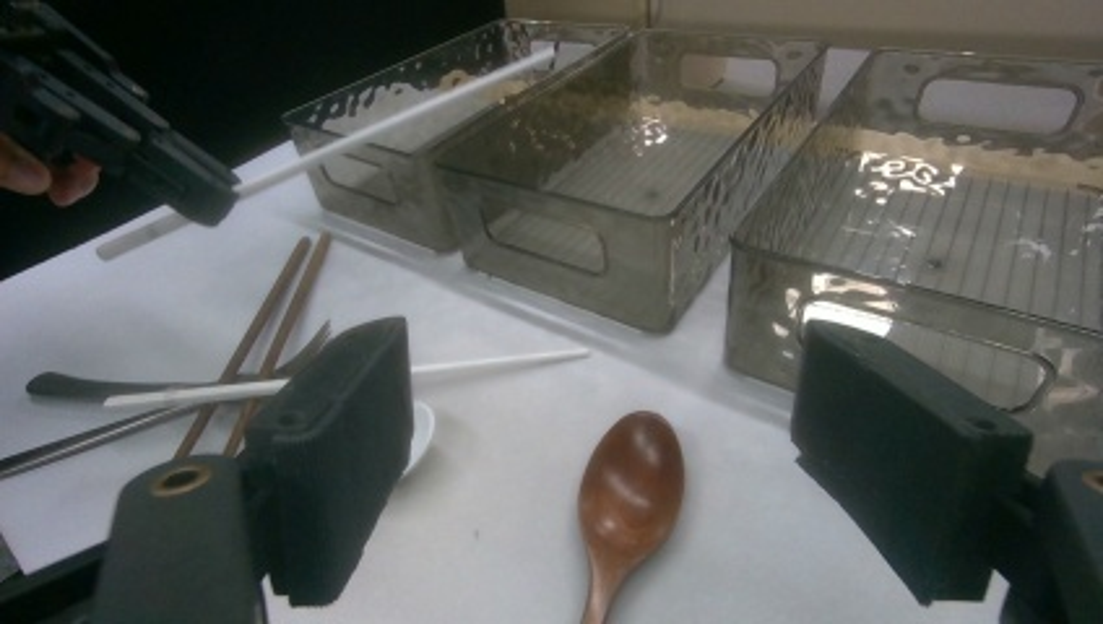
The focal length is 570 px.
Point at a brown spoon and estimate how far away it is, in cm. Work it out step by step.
Position in the image: (633, 479)
Edge pixels: (578, 517), (677, 517)
Size in pixels = 677 − 578 = 99 px
Real size ≈ 3.9 cm
Distance from the camera = focal length × real size ÷ size in pixels = 570 × 3.9 ÷ 99 = 22.5 cm
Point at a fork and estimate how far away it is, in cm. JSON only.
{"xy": [50, 383], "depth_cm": 33.8}
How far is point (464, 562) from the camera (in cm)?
22.8
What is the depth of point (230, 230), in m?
0.458
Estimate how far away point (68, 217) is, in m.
0.525
